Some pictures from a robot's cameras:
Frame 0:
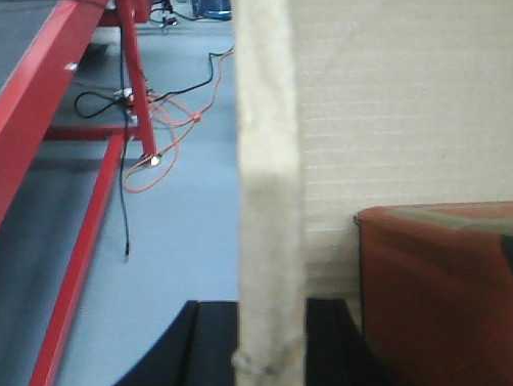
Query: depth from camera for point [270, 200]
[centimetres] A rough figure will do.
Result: Roughly 7 centimeters.
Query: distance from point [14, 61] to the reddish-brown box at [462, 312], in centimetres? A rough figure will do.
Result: Roughly 93 centimeters.
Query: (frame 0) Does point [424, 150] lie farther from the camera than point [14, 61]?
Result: No.
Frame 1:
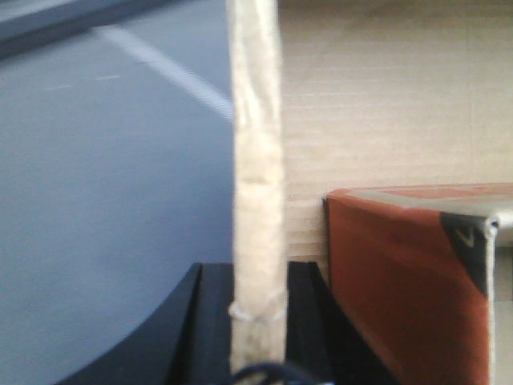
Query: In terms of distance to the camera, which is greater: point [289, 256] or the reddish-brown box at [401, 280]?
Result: Point [289, 256].
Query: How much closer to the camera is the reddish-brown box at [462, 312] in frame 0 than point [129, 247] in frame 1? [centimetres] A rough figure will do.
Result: 39 centimeters.
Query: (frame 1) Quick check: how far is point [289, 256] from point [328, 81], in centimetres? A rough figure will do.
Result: Roughly 12 centimeters.
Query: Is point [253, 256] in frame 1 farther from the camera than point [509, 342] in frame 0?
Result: No.
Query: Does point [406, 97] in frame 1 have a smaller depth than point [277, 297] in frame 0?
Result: No.
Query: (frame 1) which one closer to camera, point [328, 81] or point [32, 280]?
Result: Point [328, 81].
